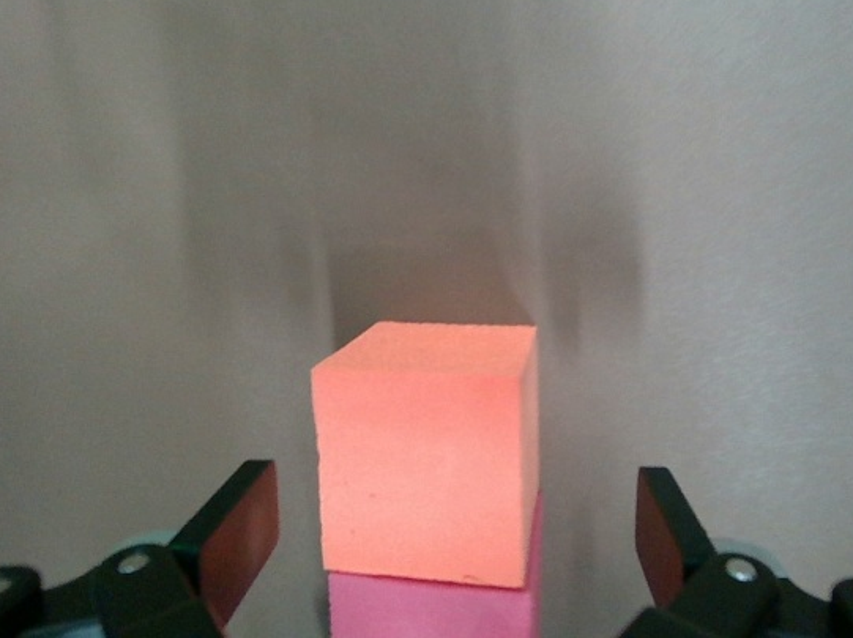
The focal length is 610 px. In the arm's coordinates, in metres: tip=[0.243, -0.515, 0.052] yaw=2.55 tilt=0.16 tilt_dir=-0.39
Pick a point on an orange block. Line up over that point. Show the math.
Orange block: pixel (429, 448)
Going straight down, the gripper lands at: (462, 489)
Error right in the image ≈ -0.008 m
Error up in the image ≈ 0.012 m
Image right, in the arm's axes = (cos(yaw), sin(yaw)) = (cos(2.55), sin(2.55)) = (-0.830, 0.558)
Image up, in the arm's axes = (-sin(yaw), cos(yaw)) = (-0.558, -0.830)
Move = error right * image right + error up * image up = -0.008 * (-0.830, 0.558) + 0.012 * (-0.558, -0.830) = (0.000, -0.014) m
New position = tip + move = (0.243, -0.515) + (0.000, -0.014) = (0.243, -0.529) m
Length of the move = sqrt(0.000^2 + (-0.014)^2) = 0.014 m
Lined up already (within 0.02 m)? 0.014 < 0.02, so yes
